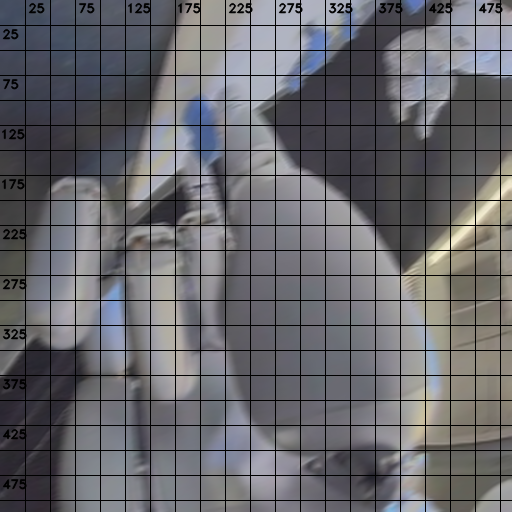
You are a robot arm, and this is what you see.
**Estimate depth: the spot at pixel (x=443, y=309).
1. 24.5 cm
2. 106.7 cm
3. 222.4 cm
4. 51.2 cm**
3

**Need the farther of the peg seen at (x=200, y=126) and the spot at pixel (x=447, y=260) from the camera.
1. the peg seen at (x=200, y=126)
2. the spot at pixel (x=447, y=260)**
2

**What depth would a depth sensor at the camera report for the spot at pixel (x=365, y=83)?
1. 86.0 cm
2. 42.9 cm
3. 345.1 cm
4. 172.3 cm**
1

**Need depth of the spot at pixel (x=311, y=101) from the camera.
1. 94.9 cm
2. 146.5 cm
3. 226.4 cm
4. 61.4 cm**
1

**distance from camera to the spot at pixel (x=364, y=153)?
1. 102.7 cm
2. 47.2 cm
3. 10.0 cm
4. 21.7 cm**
1

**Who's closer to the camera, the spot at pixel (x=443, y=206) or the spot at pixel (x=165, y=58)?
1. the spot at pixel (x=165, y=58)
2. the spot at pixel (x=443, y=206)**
1

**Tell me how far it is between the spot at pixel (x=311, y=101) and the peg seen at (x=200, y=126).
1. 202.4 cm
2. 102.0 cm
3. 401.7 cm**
2

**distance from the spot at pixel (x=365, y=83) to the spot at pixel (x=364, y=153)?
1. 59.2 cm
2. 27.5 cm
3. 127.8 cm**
2

